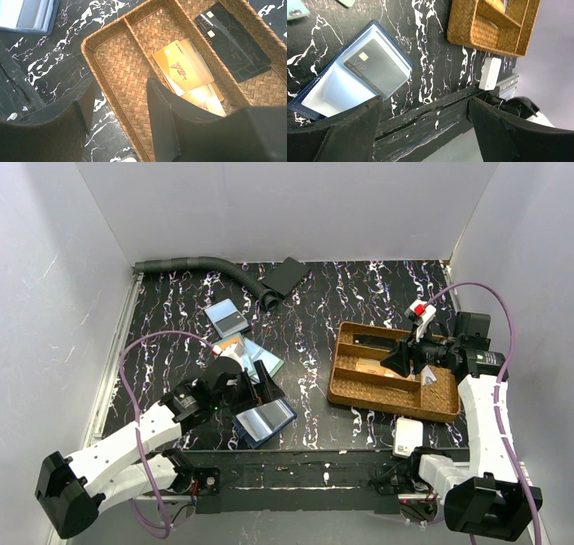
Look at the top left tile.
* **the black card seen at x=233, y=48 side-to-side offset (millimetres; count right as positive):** 193
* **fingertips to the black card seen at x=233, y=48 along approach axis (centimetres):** 13
